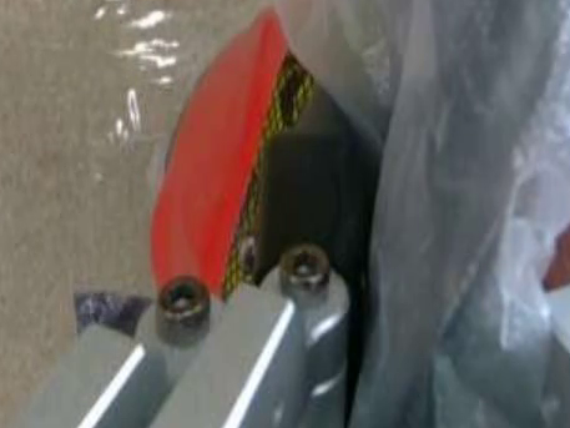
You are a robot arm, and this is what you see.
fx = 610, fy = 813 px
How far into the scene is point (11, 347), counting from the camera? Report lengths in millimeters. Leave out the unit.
410
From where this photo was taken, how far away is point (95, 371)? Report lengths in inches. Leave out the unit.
3.2
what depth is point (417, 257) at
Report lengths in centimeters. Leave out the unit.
9.6
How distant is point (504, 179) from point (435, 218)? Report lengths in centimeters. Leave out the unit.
1.2
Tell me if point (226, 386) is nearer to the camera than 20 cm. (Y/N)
Y.
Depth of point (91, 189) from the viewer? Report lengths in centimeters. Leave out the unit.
42.6
